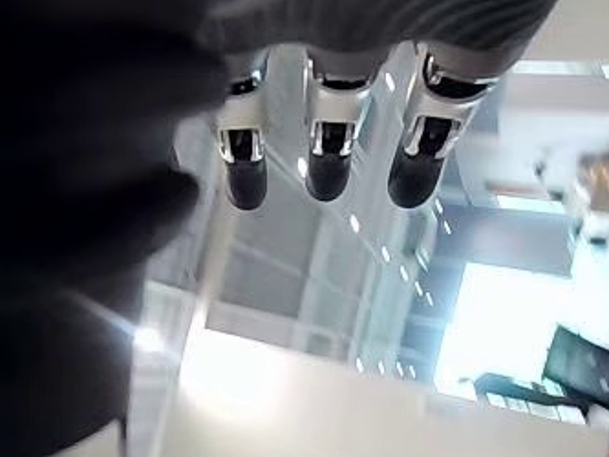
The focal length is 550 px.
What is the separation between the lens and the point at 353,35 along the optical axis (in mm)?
92

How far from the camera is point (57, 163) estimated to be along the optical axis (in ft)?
0.166

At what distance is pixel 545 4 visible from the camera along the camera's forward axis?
96 mm

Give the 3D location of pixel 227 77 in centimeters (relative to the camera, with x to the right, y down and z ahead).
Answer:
(-0.9, -1.7, 6.5)

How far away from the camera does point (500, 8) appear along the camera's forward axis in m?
0.092

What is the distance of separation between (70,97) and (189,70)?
0.013 metres

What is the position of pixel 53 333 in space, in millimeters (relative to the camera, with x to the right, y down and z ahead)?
(-27, 11, 56)

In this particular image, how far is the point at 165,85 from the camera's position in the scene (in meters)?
0.055

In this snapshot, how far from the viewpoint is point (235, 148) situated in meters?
0.194

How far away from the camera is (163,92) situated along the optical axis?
0.181 ft

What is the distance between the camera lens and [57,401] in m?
0.059

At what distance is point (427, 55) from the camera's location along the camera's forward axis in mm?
127

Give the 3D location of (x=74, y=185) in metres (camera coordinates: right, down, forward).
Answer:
(-0.022, -0.004, 0.053)
